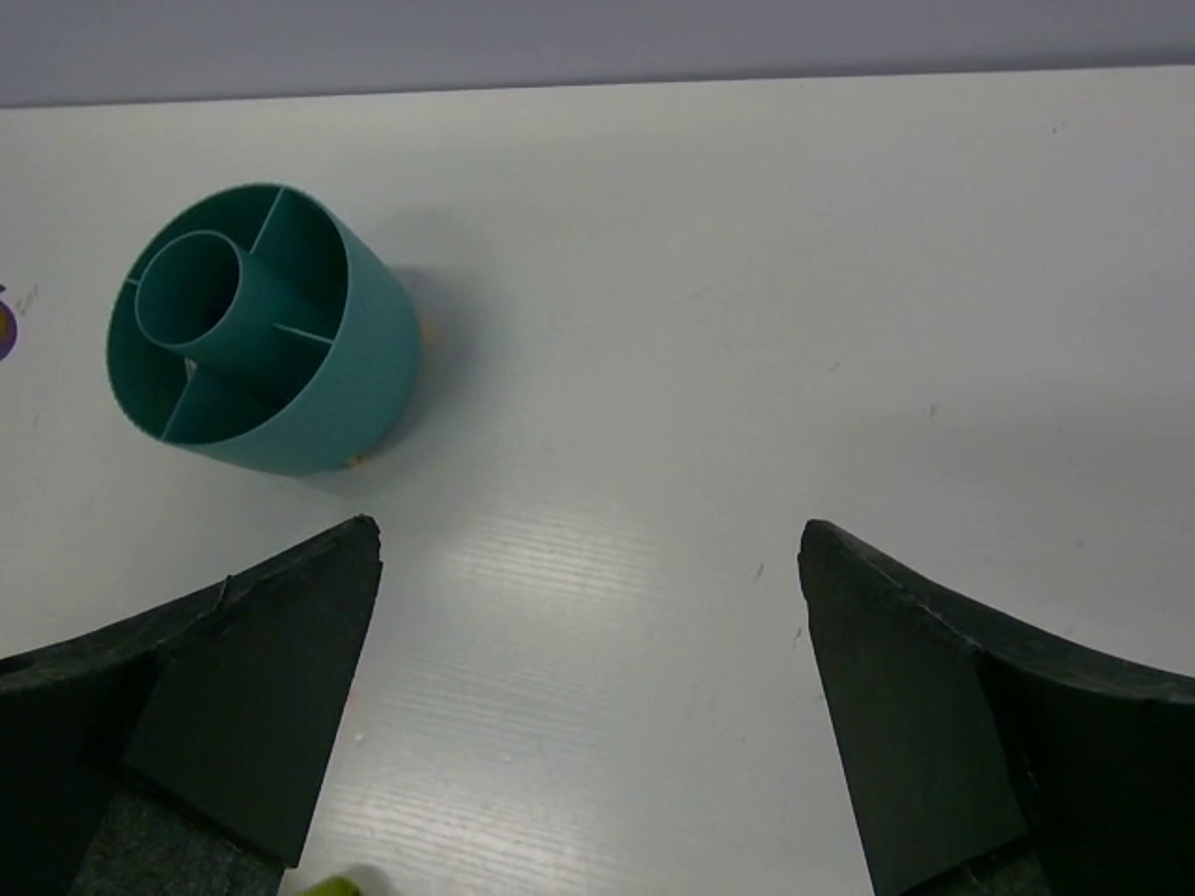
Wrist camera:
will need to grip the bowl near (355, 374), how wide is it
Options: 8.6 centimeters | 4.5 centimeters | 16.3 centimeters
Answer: 16.3 centimeters
